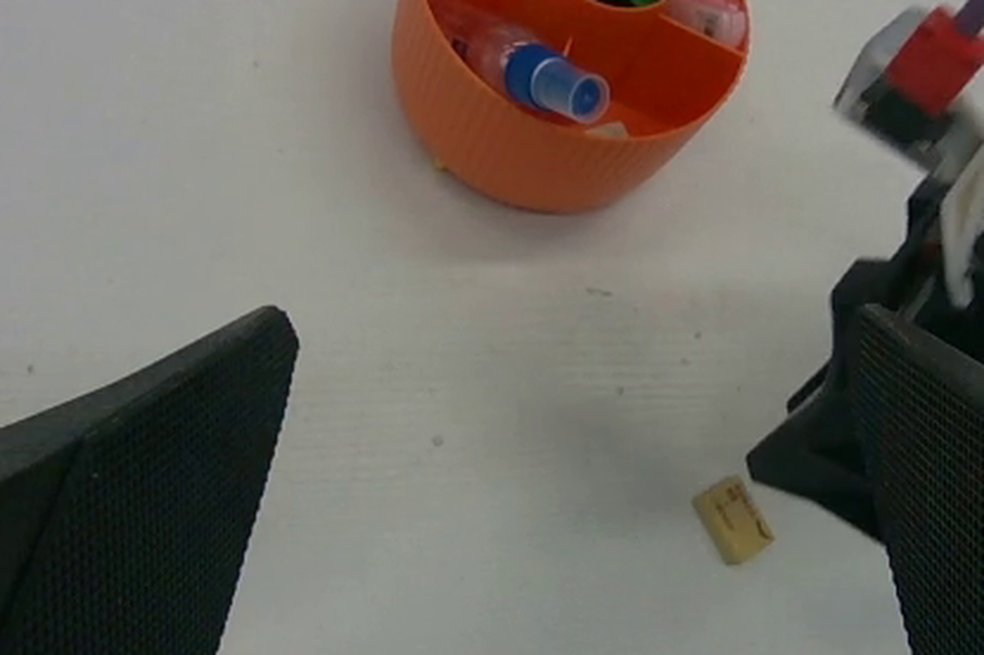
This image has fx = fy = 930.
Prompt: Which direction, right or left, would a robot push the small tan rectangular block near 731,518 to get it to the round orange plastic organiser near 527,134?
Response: Left.

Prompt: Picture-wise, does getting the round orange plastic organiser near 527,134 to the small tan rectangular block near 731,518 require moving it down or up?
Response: Down.

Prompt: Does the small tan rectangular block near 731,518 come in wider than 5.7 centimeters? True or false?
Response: False.

